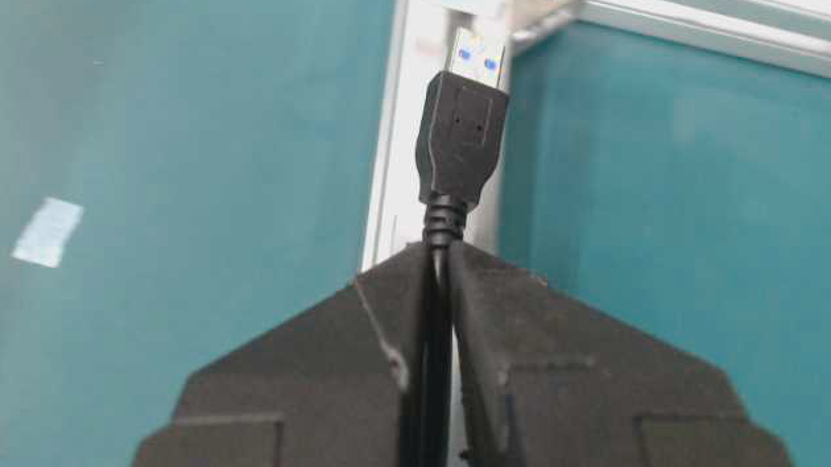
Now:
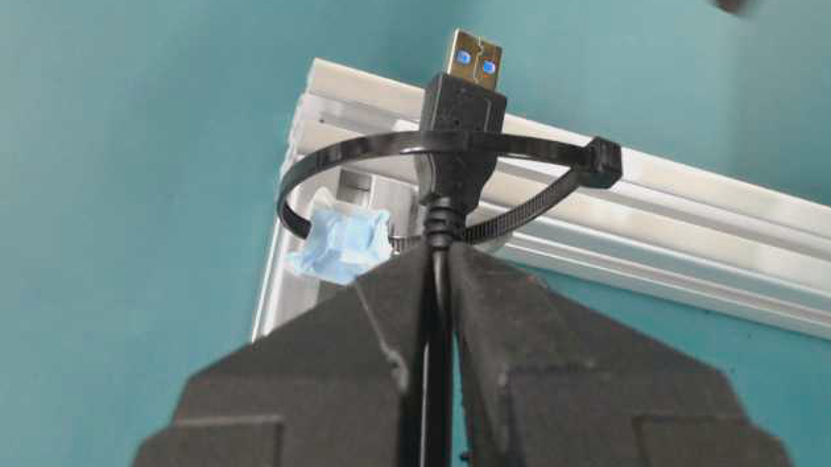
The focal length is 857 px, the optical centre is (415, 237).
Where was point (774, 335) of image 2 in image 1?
[824, 86]
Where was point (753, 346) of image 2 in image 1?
[806, 94]
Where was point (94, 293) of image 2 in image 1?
[259, 44]
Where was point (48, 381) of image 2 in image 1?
[232, 107]
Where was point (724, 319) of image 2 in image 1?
[779, 72]
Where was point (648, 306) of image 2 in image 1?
[712, 61]
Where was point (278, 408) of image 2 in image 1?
on the gripper
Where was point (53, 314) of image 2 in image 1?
[230, 59]
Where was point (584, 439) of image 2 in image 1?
on the gripper
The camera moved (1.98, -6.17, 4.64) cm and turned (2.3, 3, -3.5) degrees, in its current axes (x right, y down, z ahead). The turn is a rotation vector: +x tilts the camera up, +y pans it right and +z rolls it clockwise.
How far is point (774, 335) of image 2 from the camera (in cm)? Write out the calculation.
Match in image 1: (824, 86)
Lens distortion: small
Corrected for the turn = (824, 86) rotated by (-2.3, -3, 3.5) degrees = (775, 147)
Shift in y = 147 - 335 = -188 px
Pixels from centre = 147 - 237 = -90 px
Depth = (focal length * move down - pixels from centre * move ahead) / shift = (857 * (-6.17) - (-90) * 4.64) / (-188) = (-5287.69 - (-417.6)) / (-188) = -4870.09 / (-188) = 25.9 cm
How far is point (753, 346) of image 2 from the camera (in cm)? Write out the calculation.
Match in image 1: (806, 94)
Lens distortion: small
Corrected for the turn = (806, 94) rotated by (-2.3, -3, 3.5) degrees = (758, 154)
Shift in y = 154 - 346 = -192 px
Pixels from centre = 154 - 237 = -83 px
Depth = (focal length * move down - pixels from centre * move ahead) / shift = (857 * (-6.17) - (-83) * 4.64) / (-192) = (-5287.69 - (-385.12)) / (-192) = -4902.57 / (-192) = 25.5 cm
